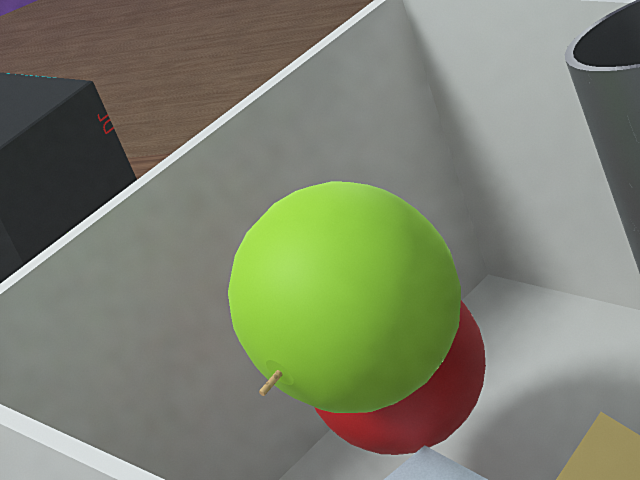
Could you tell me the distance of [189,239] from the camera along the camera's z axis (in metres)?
0.598

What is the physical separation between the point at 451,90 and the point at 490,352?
128 millimetres

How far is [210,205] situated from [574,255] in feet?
0.631

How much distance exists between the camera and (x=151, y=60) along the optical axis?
334.8 cm

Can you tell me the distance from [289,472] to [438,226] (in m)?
0.145

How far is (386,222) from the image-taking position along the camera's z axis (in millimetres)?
478

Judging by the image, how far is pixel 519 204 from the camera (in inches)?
27.37

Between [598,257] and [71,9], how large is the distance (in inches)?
130.99

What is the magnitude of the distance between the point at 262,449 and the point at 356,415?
0.371 ft

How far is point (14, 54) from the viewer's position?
12.099ft

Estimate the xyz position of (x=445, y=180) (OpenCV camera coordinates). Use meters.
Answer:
(0.063, -0.030, 0.709)

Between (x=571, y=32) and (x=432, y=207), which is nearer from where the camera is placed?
(x=571, y=32)

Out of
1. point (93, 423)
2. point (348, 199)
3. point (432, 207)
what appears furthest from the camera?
point (432, 207)

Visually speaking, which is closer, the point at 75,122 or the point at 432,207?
the point at 75,122

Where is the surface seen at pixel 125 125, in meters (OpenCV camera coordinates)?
(-0.423, -0.249, 3.080)

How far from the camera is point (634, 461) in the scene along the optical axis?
1.334 ft

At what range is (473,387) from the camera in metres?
0.555

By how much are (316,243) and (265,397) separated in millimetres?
190

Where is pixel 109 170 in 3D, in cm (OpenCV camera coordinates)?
(-9.3, -3.1, 63.0)

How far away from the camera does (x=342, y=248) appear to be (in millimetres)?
469

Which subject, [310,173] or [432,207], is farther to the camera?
[432,207]

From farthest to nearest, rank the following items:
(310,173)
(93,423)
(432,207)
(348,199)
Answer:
(432,207) → (310,173) → (93,423) → (348,199)

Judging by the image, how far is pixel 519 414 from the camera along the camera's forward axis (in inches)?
25.41
